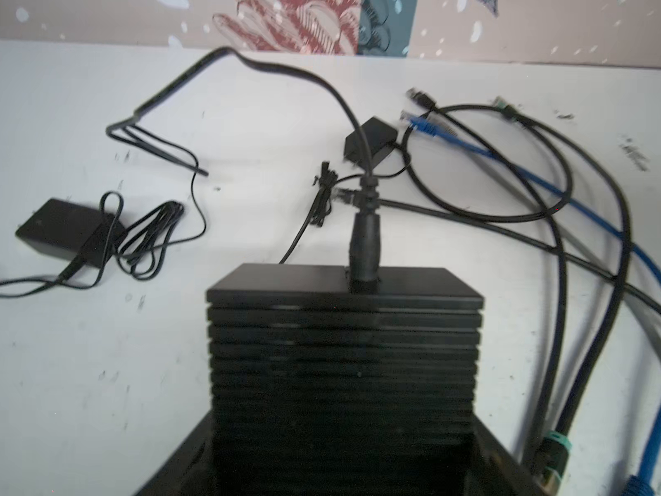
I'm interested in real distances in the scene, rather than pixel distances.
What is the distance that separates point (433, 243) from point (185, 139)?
270 mm

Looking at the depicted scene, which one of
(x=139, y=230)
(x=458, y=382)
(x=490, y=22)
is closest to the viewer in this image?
(x=458, y=382)

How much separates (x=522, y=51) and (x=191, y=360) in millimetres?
659

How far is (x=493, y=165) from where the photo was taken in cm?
30.8

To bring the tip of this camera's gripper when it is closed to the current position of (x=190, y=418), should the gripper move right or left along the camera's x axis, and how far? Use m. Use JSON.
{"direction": "left", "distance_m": 0.084}

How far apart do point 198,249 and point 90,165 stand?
14.6cm

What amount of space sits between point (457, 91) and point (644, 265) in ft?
0.937

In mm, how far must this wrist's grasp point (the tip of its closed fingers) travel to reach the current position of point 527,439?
156

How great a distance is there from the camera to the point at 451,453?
0.221 feet

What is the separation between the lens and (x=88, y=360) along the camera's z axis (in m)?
0.181

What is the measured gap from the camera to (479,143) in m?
0.327

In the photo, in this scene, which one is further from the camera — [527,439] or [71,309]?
[71,309]

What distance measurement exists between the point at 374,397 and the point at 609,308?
25.3 centimetres

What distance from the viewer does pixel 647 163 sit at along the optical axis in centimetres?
33.4

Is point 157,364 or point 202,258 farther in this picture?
point 202,258

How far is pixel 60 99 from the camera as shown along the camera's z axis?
315 mm

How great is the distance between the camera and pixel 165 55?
380mm

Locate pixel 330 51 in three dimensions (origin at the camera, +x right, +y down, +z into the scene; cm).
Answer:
(0.0, -30.3, 45.2)

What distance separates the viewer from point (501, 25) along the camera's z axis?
0.449 m

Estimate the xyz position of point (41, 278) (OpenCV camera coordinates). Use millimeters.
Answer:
(-207, 20, 206)

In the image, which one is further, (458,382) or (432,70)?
(432,70)

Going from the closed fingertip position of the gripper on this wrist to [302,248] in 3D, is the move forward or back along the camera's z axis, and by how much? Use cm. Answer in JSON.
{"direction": "forward", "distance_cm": 13.9}

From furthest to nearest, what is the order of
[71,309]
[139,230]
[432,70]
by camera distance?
[432,70] → [139,230] → [71,309]

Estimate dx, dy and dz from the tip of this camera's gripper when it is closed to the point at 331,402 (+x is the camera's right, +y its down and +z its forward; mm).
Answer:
(-1, -16, -32)

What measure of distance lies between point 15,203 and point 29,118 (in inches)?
4.71

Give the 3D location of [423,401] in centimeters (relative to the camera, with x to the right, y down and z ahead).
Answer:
(2.1, 3.3, 6.4)

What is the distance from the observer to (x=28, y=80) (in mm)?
329
